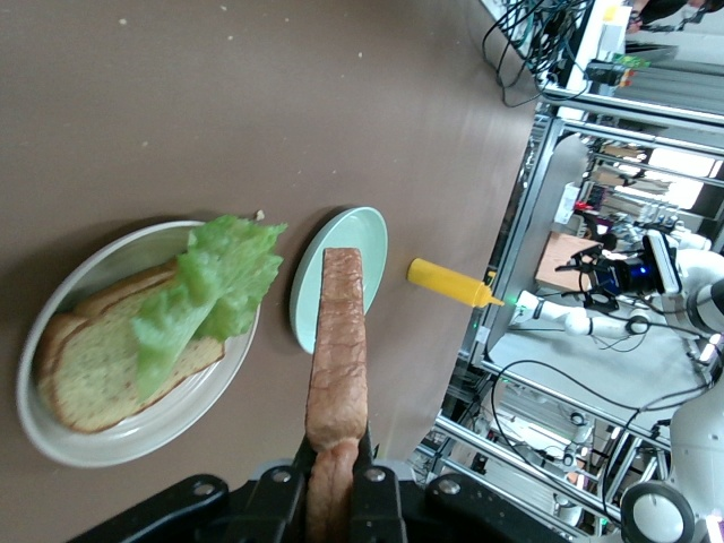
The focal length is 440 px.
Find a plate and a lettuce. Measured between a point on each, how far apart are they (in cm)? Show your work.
Plate: at (139, 434), depth ≈ 37.0 cm
Lettuce: at (230, 265), depth ≈ 35.3 cm
Gap across the image ≈ 16.6 cm
Depth gap = 37.0 − 35.3 = 1.7 cm
Straight-line distance = √(gap across the image² + depth gap²) = √(16.6² + 1.7²) = 16.7 cm
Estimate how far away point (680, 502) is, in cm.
51.2
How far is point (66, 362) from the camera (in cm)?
27.8
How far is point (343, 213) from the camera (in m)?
0.514
